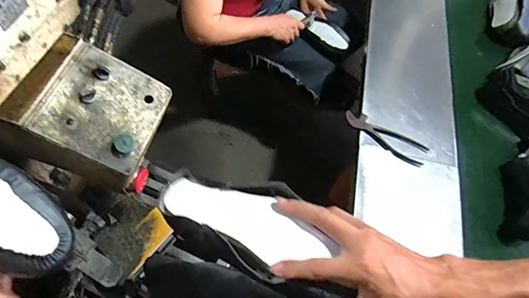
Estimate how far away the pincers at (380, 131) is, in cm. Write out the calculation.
Opposite edges: (347, 111), (428, 152)
Real span ≈ 21.7 cm
Apparent span = √((428 − 347)² + (152 − 111)²) = 91 px
Focal length ≈ 340 px
Depth = focal length × real span / apparent span = 340 × 21.7 / 91 = 81.1 cm
